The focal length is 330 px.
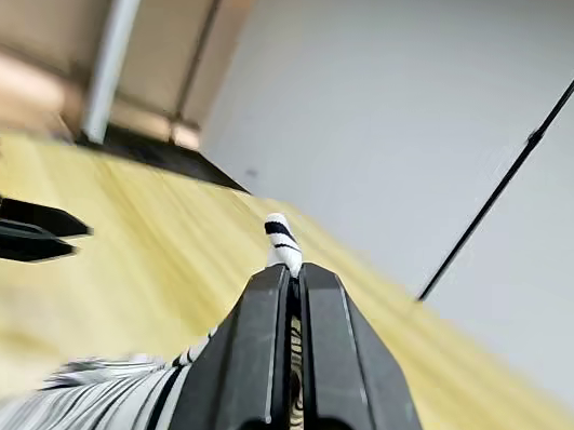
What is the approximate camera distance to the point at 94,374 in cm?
26.4

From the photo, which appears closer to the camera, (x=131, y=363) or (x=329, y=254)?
(x=131, y=363)

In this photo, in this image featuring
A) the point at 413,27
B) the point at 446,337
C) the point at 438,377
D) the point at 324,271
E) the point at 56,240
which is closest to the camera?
the point at 324,271

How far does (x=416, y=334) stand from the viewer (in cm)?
63.3

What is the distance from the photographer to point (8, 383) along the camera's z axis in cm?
23.8

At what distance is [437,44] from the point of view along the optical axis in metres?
2.148

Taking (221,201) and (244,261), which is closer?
(244,261)

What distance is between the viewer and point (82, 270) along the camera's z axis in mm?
391

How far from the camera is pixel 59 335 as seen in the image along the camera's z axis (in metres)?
0.295

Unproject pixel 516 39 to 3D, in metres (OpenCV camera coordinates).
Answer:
(1.262, -0.961, 1.863)

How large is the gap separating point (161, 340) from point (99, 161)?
0.531 metres

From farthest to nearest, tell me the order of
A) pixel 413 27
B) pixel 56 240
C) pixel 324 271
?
pixel 413 27 → pixel 56 240 → pixel 324 271

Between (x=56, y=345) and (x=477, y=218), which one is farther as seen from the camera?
(x=477, y=218)

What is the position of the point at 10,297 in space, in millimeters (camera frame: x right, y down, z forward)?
(-260, 78, 311)

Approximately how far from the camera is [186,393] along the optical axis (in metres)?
0.057

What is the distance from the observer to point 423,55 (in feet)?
7.210

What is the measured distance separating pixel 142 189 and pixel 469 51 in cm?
211.5

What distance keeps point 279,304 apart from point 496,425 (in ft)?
1.883

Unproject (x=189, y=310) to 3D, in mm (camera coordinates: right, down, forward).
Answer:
(-121, 120, 404)

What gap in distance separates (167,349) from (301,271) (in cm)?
30.2

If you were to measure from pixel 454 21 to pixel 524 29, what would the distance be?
0.410 m

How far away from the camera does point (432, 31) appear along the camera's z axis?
2.175 metres

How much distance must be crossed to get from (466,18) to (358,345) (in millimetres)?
2549
